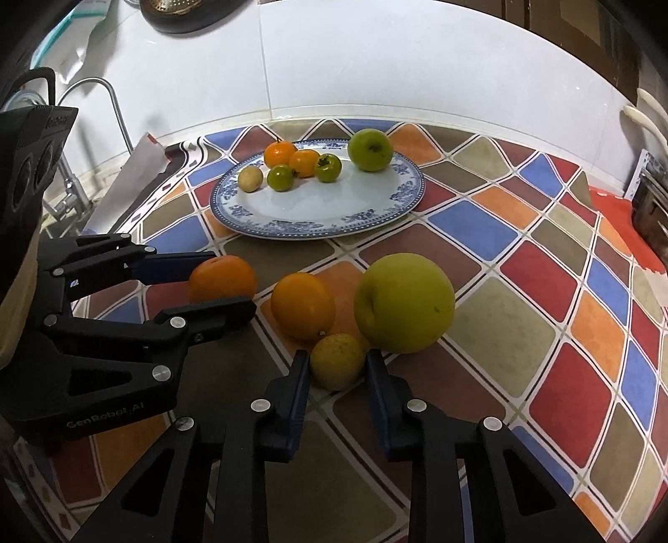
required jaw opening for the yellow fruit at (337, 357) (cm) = 2.5
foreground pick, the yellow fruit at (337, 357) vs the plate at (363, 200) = yellow fruit
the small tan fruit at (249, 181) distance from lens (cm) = 23.5
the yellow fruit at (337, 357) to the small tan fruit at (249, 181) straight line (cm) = 20.7
